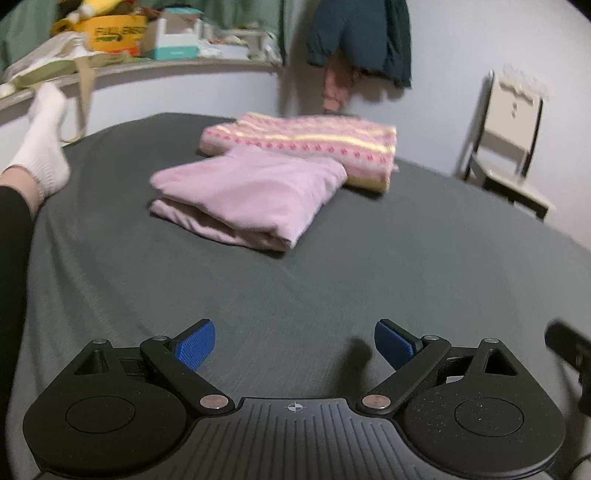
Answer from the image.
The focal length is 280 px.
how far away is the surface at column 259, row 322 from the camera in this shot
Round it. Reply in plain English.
Around 0.17 metres.

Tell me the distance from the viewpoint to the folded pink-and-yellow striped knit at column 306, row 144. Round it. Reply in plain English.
The camera is 0.33 metres from the folded pink-and-yellow striped knit at column 306, row 144.

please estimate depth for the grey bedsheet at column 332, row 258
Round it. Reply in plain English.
It's about 0.22 metres away.

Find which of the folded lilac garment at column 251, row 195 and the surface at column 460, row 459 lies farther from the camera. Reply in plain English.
The folded lilac garment at column 251, row 195 is further.

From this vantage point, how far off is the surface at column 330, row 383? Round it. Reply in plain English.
Close to 0.14 metres.

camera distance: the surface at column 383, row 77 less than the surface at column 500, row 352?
no

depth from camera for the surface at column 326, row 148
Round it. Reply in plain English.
0.32 metres, roughly.

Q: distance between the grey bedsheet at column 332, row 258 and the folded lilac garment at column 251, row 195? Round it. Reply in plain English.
About 0.08 metres.

